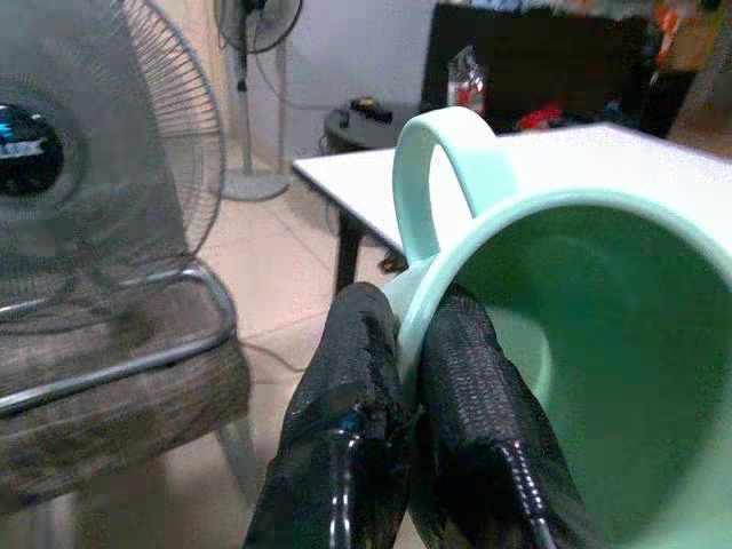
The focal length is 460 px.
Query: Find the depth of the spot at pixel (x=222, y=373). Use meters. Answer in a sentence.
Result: Relative to the camera, the spot at pixel (x=222, y=373) sits at a depth of 0.62 meters.
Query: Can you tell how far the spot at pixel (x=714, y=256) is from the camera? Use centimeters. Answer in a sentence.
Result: Relative to the camera, the spot at pixel (x=714, y=256) sits at a depth of 8 centimeters.
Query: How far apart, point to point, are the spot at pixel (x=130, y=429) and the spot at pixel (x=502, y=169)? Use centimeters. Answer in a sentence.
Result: The actual distance between the spot at pixel (x=130, y=429) and the spot at pixel (x=502, y=169) is close to 63 centimeters.
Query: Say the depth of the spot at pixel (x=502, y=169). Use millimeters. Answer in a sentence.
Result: The spot at pixel (x=502, y=169) sits 94 millimeters from the camera.
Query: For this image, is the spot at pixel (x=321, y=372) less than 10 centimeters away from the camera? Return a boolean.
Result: true
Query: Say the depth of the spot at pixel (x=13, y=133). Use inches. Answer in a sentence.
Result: Relative to the camera, the spot at pixel (x=13, y=133) sits at a depth of 18 inches.
